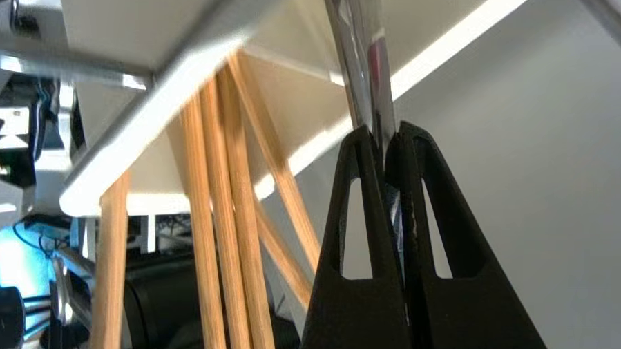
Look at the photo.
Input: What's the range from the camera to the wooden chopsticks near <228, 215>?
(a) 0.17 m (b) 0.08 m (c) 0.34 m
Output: a
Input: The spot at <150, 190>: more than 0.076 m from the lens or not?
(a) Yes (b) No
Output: a
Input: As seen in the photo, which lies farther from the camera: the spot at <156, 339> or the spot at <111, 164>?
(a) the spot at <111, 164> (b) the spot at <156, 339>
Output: b
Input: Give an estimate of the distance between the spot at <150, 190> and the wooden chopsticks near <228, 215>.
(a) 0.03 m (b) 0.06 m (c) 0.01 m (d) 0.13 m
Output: a
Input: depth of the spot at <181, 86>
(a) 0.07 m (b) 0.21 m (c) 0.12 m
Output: c
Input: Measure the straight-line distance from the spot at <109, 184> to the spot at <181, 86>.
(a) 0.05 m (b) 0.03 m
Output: a
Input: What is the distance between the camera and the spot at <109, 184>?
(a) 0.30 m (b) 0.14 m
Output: b
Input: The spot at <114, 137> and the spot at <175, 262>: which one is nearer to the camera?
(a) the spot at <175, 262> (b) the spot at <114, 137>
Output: b
